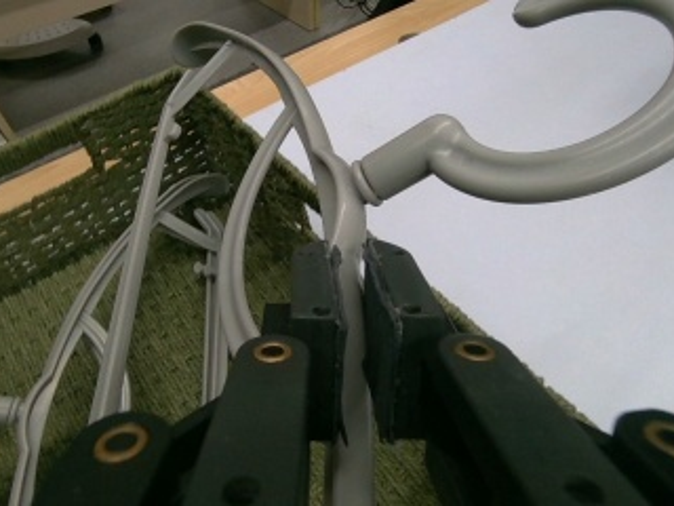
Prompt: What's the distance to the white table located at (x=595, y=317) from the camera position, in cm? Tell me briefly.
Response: The camera is separated from the white table located at (x=595, y=317) by 34.5 cm.

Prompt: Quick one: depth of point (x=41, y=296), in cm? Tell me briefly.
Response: Measured from the camera, point (x=41, y=296) is 32.9 cm away.

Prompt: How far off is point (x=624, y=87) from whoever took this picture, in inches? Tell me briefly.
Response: Looking through the camera, point (x=624, y=87) is about 20.7 in away.

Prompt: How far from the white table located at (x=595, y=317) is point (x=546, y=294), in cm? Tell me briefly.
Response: The distance separating point (x=546, y=294) and the white table located at (x=595, y=317) is roughly 3.5 cm.

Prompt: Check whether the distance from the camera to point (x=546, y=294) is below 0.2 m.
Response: no

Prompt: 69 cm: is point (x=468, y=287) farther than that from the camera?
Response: no

